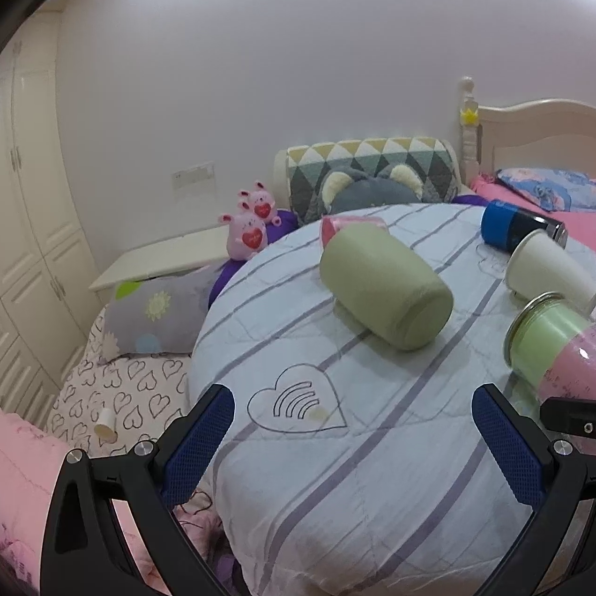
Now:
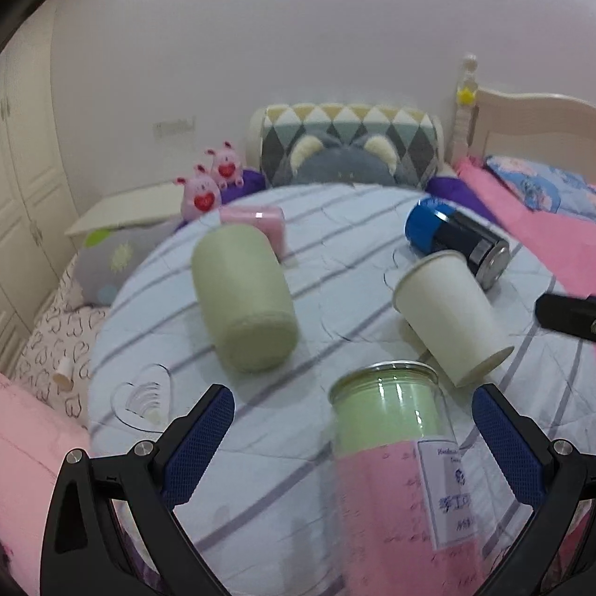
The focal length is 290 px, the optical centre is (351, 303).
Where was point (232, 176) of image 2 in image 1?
[268, 216]
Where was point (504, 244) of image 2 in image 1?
[563, 226]
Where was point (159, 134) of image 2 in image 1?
[179, 184]
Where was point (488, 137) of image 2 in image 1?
[494, 153]
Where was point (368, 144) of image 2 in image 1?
[393, 173]
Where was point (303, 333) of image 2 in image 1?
hidden
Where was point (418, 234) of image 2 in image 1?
[494, 229]
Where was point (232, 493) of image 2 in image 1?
[441, 459]
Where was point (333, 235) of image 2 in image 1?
[419, 243]
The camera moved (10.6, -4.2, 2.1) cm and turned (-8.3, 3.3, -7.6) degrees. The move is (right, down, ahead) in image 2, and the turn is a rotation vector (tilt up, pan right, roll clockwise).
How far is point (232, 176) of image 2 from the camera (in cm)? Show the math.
Same point in image 1: (268, 216)
Lens distortion: too large to triangulate
Depth by eye ~ 79.3 cm
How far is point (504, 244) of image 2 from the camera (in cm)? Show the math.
Same point in image 1: (563, 226)
Lens distortion: too large to triangulate
Depth by eye ~ 25.7 cm
